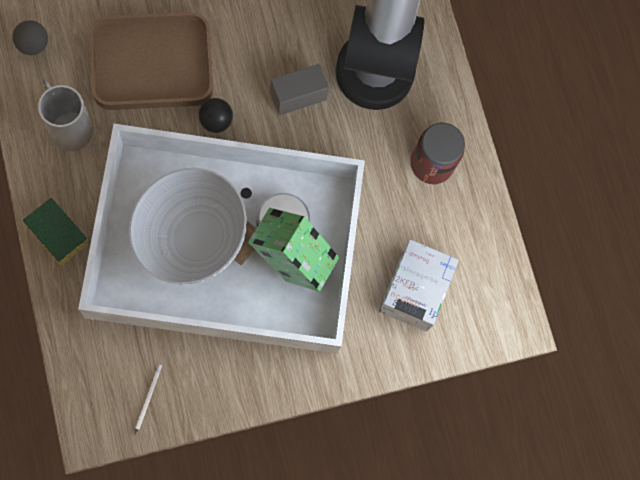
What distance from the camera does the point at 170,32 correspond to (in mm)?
1834

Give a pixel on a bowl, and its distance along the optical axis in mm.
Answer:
(187, 226), 1707 mm

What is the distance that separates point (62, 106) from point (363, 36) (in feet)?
1.64

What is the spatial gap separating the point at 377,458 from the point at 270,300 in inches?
35.09

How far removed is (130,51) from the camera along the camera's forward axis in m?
1.82

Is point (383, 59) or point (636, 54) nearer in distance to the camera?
point (383, 59)

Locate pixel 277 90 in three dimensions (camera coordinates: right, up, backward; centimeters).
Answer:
(-6.9, 24.3, -176.4)

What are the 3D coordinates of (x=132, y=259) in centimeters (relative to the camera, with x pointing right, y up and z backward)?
(-29.9, -3.1, -173.1)

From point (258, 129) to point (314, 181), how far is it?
12.9cm

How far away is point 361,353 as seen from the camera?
1.72 meters

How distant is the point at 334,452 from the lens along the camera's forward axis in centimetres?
249.2

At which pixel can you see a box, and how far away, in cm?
(418,285), 169.0 cm

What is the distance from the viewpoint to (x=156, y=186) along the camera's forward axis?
168.0 centimetres

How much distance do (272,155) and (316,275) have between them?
212mm

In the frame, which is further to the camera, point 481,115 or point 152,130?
point 481,115

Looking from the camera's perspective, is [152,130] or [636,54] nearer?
[152,130]

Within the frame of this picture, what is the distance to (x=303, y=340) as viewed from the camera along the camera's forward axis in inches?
64.81

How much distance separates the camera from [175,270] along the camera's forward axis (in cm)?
167.3

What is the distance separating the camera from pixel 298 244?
5.313 feet
